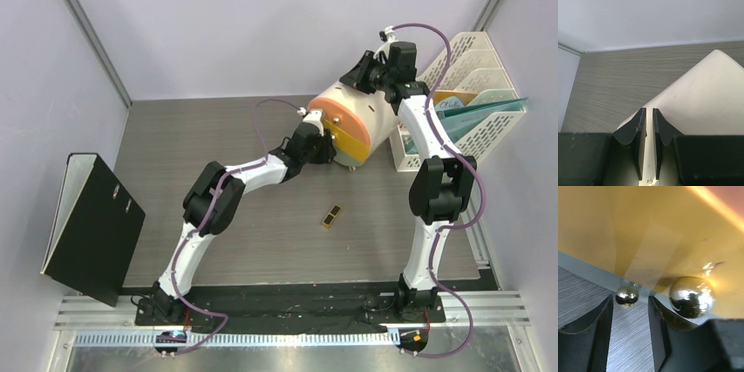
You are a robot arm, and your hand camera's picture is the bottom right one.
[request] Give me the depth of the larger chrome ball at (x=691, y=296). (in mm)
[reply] 72 mm, roughly.
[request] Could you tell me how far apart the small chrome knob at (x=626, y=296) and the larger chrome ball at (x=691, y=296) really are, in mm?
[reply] I get 70 mm.
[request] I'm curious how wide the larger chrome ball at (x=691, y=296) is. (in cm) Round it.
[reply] Close to 2 cm.
